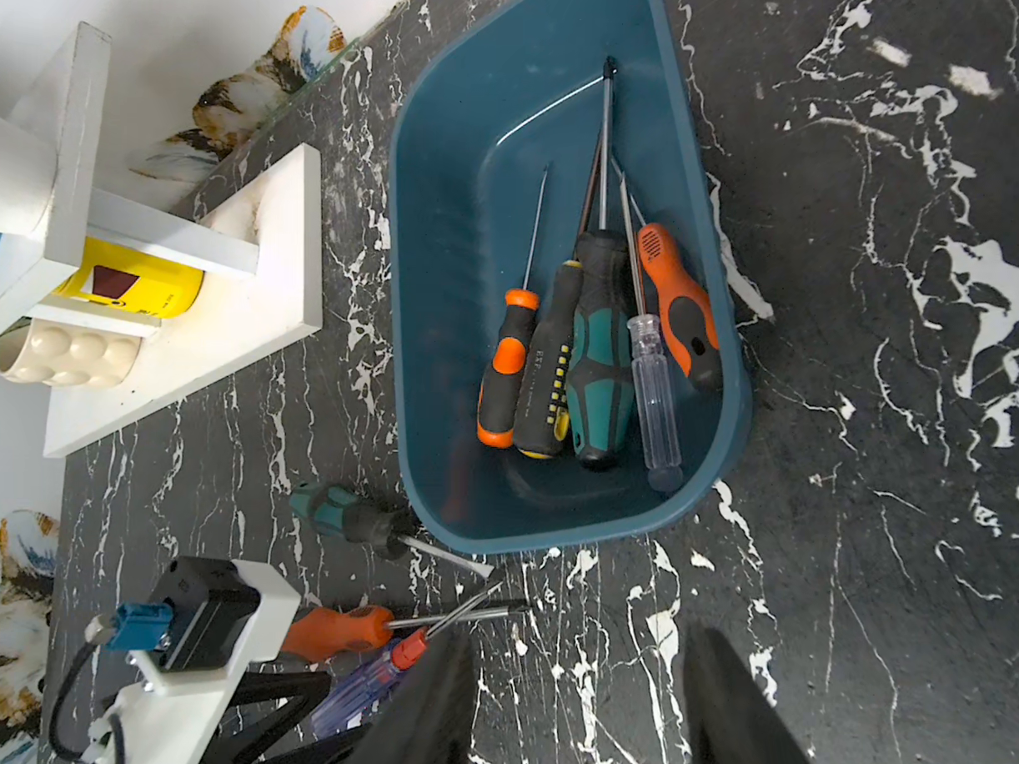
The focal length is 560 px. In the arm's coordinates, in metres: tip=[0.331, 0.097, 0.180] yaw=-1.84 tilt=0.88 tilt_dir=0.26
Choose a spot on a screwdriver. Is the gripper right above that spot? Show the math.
Screwdriver: at (505, 371)
Spot straight below the gripper: (789, 569)
Error right in the picture ~ -0.128 m
Error up in the picture ~ 0.085 m
Picture right, in the arm's axes = (cos(yaw), sin(yaw)) = (cos(-1.84), sin(-1.84)) = (-0.266, -0.964)
Picture up, in the arm's axes = (-sin(yaw), cos(yaw)) = (0.964, -0.266)
Move = error right * picture right + error up * picture up = -0.128 * (-0.266, -0.964) + 0.085 * (0.964, -0.266) = (0.116, 0.101) m
Goal = tip + move = (0.331, 0.097) + (0.116, 0.101) = (0.447, 0.198) m
Length of the move = sqrt(0.116**2 + 0.101**2) = 0.154 m
Lined up (within 0.02 m)? 0.154 >= 0.02, so no
